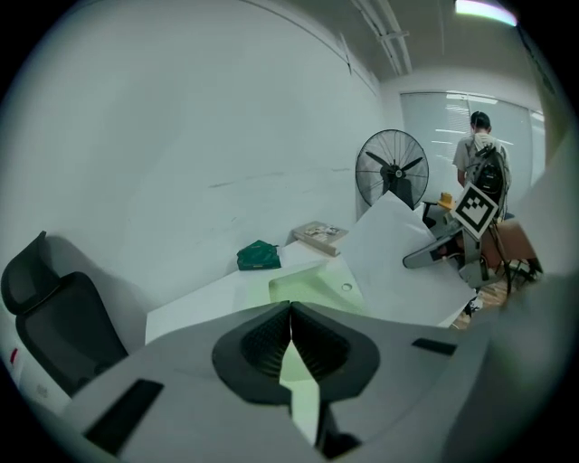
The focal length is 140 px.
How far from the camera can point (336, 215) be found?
0.979 meters

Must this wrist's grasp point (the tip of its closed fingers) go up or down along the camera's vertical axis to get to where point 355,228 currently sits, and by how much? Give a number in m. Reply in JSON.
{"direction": "up", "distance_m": 0.064}

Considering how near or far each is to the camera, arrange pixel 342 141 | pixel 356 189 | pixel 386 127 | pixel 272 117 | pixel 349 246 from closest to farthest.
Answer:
1. pixel 349 246
2. pixel 272 117
3. pixel 342 141
4. pixel 356 189
5. pixel 386 127

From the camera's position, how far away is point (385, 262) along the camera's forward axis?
25.5cm

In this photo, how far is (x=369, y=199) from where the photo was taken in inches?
46.64

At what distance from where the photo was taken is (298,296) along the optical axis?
36.0 centimetres

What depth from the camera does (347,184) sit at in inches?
39.82

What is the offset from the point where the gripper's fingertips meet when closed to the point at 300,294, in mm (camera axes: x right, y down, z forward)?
(25, 121, 255)

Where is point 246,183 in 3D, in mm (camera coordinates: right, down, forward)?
(-164, -191, 497)

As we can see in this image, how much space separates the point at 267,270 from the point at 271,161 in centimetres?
44.8

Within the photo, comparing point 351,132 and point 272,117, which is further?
point 351,132

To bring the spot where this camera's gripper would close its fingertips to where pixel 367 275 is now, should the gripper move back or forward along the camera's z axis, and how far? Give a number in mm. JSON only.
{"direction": "forward", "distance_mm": 172}

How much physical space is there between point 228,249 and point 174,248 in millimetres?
196

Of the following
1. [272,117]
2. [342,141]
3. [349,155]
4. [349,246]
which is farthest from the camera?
[349,155]

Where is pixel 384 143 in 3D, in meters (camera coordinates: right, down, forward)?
(0.848, -0.800, 0.949)

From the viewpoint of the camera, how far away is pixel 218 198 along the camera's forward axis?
0.443m

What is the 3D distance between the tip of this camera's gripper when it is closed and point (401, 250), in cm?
25.7

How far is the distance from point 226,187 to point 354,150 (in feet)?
3.542

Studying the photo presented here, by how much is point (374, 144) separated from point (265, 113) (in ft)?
3.345

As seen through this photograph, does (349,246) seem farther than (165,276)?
No

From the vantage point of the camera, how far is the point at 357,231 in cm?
31.5

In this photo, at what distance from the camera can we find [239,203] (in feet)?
1.630

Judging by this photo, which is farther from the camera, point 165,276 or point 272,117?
point 272,117

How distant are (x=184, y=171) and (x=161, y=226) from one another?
18.8 cm

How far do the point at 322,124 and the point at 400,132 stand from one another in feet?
2.870

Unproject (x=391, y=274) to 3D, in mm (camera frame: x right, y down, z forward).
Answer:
(216, 89, 243)

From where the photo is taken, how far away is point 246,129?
436 millimetres
